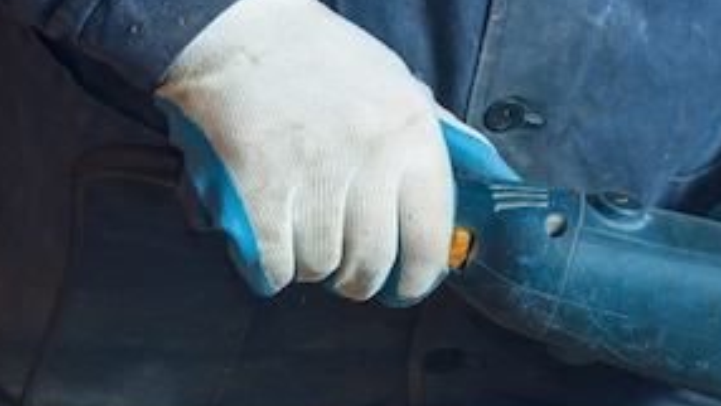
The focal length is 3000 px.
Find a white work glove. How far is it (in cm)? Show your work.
Location: (316, 150)
Opposite edges: (205, 29), (437, 283)
Span in the image = sqrt((437 - 205)^2 + (283 - 29)^2) = 344 px
Real span: about 14.5 cm
Depth = focal length * real span / span in the image = 3000 * 14.5 / 344 = 126.5 cm
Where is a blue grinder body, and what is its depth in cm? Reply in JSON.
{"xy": [661, 293], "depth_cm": 128.8}
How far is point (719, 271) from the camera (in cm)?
128.7
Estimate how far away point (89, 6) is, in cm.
124.1
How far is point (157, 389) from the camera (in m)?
1.459
